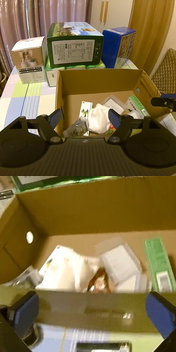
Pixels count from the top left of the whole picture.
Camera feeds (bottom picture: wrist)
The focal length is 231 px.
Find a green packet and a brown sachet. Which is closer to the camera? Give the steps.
Green packet: pixel (159, 264), depth: about 32.7 cm
Brown sachet: pixel (99, 281), depth: about 38.6 cm
Depths: 32.7 < 38.6
Closer: green packet
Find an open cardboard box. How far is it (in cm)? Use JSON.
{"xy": [109, 202], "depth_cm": 41.7}
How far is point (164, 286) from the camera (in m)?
0.300
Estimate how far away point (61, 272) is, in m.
0.369
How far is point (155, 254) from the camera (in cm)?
34.2
